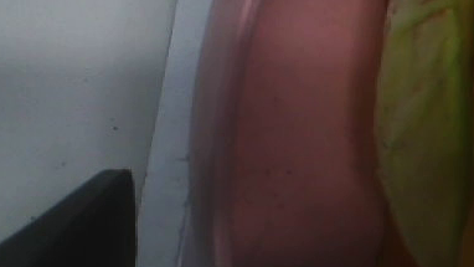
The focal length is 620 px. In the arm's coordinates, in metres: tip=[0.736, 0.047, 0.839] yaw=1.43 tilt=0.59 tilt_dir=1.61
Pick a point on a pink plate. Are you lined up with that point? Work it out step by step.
Pink plate: at (300, 153)
Where the gripper would land: (238, 150)
Error right in the image ~ 0.018 m
Error up in the image ~ -0.006 m
Image right, in the arm's axes = (cos(yaw), sin(yaw)) = (cos(1.43), sin(1.43)) = (0.140, 0.990)
Image up, in the arm's axes = (-sin(yaw), cos(yaw)) = (-0.990, 0.140)
Move = error right * image right + error up * image up = 0.018 * (0.140, 0.990) + (-0.006) * (-0.990, 0.140) = (0.008, 0.017) m
Goal = tip + move = (0.736, 0.047) + (0.008, 0.017) = (0.744, 0.064) m
Length of the move = sqrt(0.008**2 + 0.017**2) = 0.019 m
Lined up (within 0.02 m)? 0.019 < 0.02, so yes
